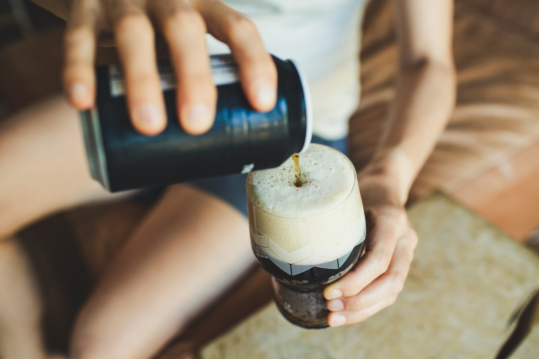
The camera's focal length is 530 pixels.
Q1. Looking at this picture, how long is the dark blue beer can?
A1. about 115 millimetres

Q2. From where the camera stands, is the glass of dark beer or the dark blue beer can closer?
A2. the dark blue beer can

Q3. What gripper opening do I need for the glass of dark beer?
A3. about 71 millimetres

Q4. How wide must the gripper open to fit around the dark blue beer can?
A4. about 61 millimetres

